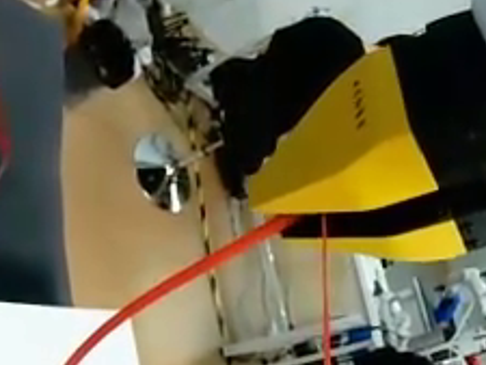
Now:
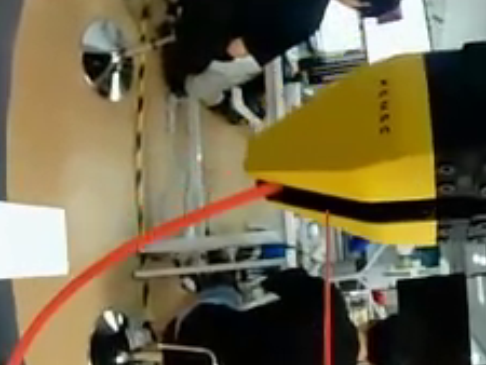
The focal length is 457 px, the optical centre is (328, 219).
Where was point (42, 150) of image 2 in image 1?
[111, 267]
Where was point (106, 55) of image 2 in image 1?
[160, 168]
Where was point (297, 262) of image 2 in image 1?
[383, 341]
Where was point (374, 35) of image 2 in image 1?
hidden
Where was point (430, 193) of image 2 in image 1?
[431, 183]
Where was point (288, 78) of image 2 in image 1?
hidden
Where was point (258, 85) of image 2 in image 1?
hidden
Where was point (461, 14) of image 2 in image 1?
out of view
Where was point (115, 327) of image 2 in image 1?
out of view
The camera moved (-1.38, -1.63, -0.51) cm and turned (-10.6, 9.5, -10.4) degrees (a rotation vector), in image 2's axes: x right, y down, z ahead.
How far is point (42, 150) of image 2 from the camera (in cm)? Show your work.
In image 1: (111, 267)
Lens distortion: too large to triangulate
Depth by eye ≈ 138.1 cm
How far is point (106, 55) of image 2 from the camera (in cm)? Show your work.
In image 1: (160, 168)
Lens distortion: too large to triangulate
Depth by eye ≈ 178.5 cm
